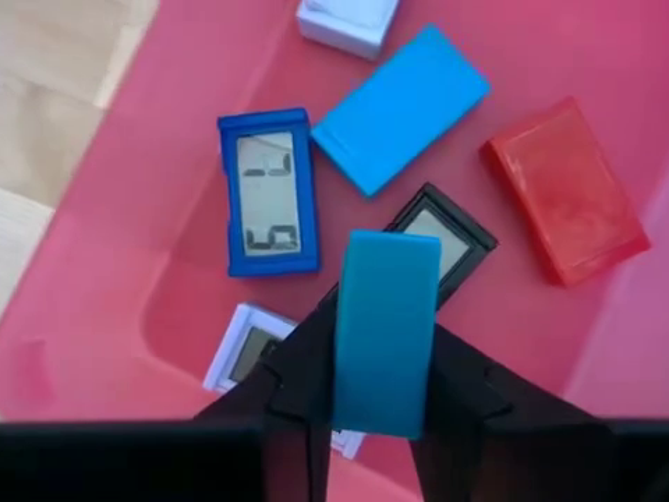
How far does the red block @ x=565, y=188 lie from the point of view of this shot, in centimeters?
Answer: About 16.5 cm.
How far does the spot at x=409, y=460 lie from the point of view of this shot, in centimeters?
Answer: About 18.1 cm.
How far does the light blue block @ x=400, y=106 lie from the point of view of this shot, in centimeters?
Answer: About 16.9 cm.
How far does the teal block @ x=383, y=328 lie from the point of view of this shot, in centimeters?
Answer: About 7.7 cm.
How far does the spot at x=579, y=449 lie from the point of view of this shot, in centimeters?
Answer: About 4.0 cm.
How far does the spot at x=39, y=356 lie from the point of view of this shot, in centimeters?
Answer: About 18.8 cm.
